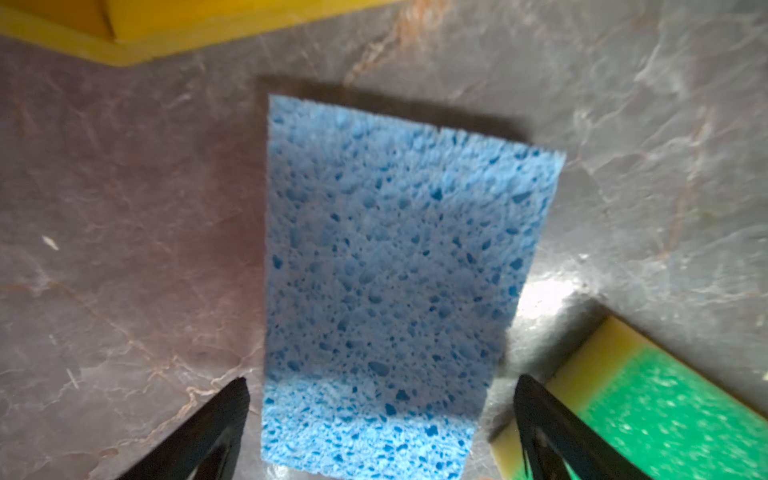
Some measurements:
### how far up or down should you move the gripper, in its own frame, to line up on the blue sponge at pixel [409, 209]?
6.2 cm up

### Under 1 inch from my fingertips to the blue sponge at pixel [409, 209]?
no

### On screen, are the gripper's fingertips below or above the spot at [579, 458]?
above

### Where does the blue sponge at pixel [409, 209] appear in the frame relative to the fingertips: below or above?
above

